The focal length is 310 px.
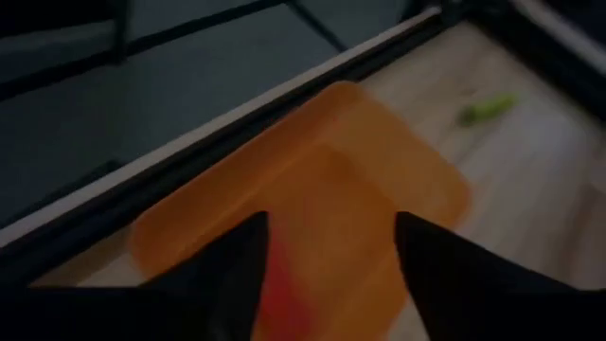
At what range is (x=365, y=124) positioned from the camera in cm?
24.6

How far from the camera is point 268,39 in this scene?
1.585 metres

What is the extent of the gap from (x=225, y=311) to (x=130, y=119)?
52.78 inches

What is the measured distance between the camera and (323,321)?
20.8 centimetres

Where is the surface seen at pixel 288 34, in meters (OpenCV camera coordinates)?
(-0.091, -0.741, 1.632)

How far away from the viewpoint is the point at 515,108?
0.364 m

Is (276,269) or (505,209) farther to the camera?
(505,209)

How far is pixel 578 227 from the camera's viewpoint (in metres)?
0.299

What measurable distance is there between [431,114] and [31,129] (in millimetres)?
1368

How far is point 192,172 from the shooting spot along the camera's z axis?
0.226 metres

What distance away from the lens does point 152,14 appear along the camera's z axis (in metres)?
1.497

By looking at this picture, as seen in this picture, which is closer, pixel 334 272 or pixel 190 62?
pixel 334 272

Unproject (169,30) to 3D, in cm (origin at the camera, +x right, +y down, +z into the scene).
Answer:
(-65.7, -68.7, 146.7)

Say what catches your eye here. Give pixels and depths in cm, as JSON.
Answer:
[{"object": "tray", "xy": [379, 190], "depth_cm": 26.4}, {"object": "blurred red block", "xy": [281, 296], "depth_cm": 21.0}]

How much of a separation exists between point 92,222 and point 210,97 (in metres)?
1.232

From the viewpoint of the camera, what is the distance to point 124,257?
0.200m

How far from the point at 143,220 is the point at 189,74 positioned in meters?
1.375

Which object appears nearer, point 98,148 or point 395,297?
point 395,297
